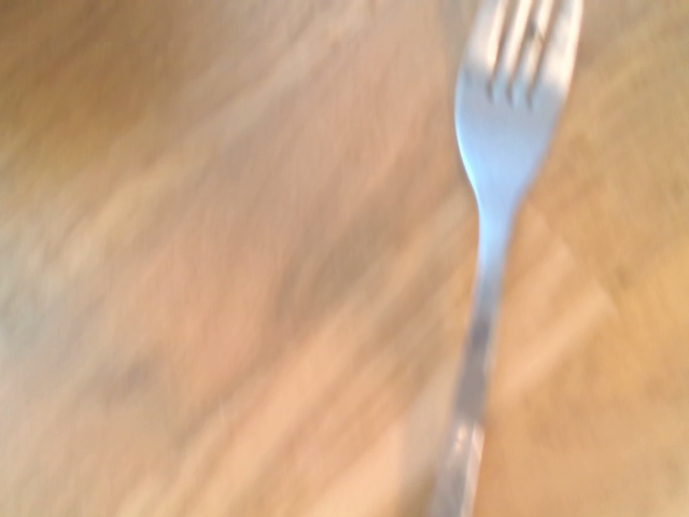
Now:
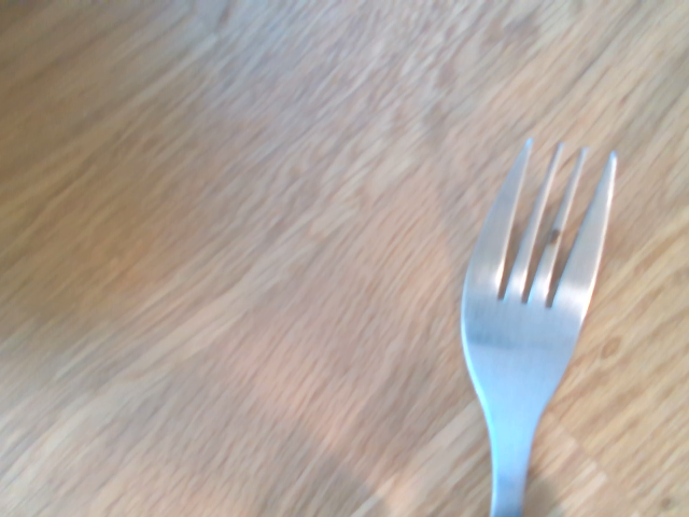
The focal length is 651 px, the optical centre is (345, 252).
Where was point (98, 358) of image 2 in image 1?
[147, 140]
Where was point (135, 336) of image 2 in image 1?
[178, 123]
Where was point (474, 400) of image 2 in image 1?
[463, 184]
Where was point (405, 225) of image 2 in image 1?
[409, 35]
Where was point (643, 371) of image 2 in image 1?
[604, 164]
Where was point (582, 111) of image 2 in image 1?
out of view
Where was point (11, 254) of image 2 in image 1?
[71, 48]
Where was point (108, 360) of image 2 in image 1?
[156, 142]
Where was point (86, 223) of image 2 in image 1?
[135, 23]
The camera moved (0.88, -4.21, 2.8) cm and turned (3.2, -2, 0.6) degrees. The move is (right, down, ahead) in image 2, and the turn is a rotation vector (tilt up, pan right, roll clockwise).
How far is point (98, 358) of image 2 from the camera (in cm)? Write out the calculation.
Match in image 1: (147, 140)
Lens distortion: small
With the camera's turn undone = (147, 140) rotated by (-3.2, 2, -0.6) degrees = (172, 180)
Disparity in y = 180 - 358 = -178 px
Pixels from centre = 180 - 252 = -72 px
Depth = (focal length * move down - pixels from centre * move ahead) / disparity = (651 * (-4.21) - (-72) * 2.8) / (-178) = (-2740.71 - (-201.6)) / (-178) = -2539.11 / (-178) = 14.3 cm
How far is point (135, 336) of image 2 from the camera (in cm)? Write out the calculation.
Match in image 1: (178, 123)
Lens distortion: small
With the camera's turn undone = (178, 123) rotated by (-3.2, 2, -0.6) degrees = (202, 163)
Disparity in y = 163 - 336 = -173 px
Pixels from centre = 163 - 252 = -89 px
Depth = (focal length * move down - pixels from centre * move ahead) / disparity = (651 * (-4.21) - (-89) * 2.8) / (-173) = (-2740.71 - (-249.2)) / (-173) = -2491.51 / (-173) = 14.4 cm
